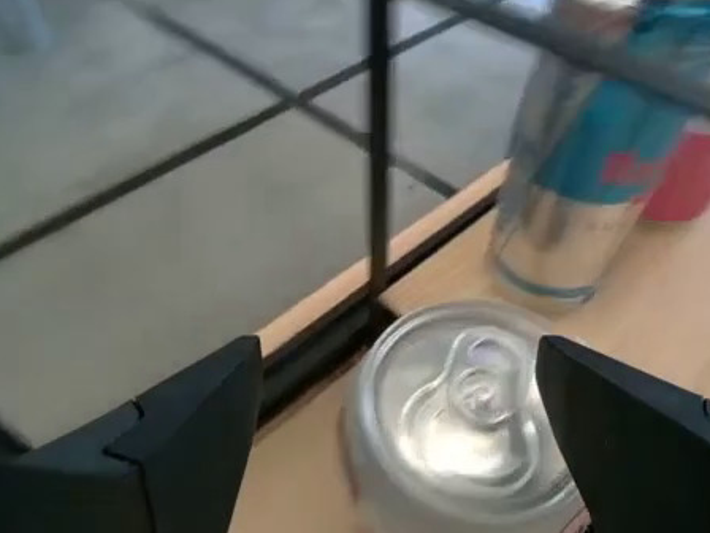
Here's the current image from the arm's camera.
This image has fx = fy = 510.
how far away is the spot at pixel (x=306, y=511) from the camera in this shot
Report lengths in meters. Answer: Roughly 0.206 meters from the viewpoint.
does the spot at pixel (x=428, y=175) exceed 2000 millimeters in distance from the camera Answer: No
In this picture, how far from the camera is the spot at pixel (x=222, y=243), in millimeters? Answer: 1401 millimeters.
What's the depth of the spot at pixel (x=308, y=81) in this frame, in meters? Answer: It's 2.053 meters away.
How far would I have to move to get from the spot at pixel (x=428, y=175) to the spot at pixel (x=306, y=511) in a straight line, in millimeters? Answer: 1476 millimeters or so.
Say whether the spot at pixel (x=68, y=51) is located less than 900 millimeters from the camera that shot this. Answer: No
